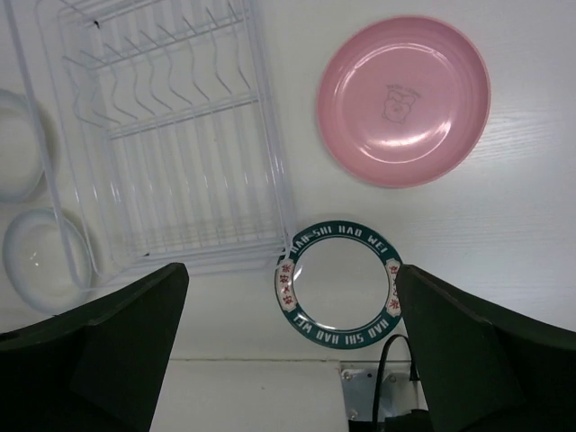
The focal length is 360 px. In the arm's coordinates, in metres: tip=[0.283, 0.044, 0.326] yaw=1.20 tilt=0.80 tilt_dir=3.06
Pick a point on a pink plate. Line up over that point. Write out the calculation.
Pink plate: at (405, 90)
Going straight down, the gripper lands at: (360, 213)
Gap right in the image: about 0.054 m
Gap up in the image: about 0.154 m
Image right, in the arm's axes = (cos(yaw), sin(yaw)) = (cos(1.20), sin(1.20)) = (0.362, 0.932)
Image up, in the arm's axes = (-sin(yaw), cos(yaw)) = (-0.932, 0.362)
Move = gap right * image right + gap up * image up = 0.054 * (0.362, 0.932) + 0.154 * (-0.932, 0.362) = (-0.124, 0.106) m
Target = tip + move = (0.283, 0.044) + (-0.124, 0.106) = (0.159, 0.150) m
Distance to move = sqrt((-0.124)^2 + 0.106^2) = 0.163 m
Lined up before the move (within 0.02 m)? 0.163 >= 0.02, so no
